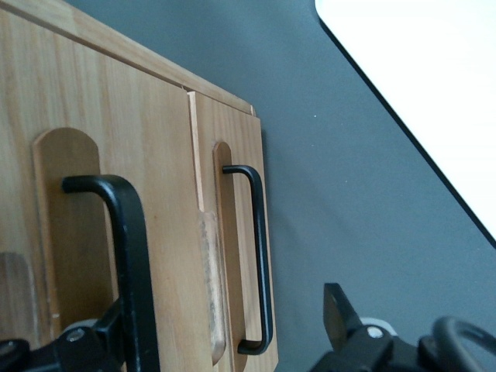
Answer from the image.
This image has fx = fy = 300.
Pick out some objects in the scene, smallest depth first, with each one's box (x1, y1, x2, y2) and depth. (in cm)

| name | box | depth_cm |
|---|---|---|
| wooden cabinet | [0, 0, 264, 372] | 19.1 |
| white board | [315, 0, 496, 244] | 31.0 |

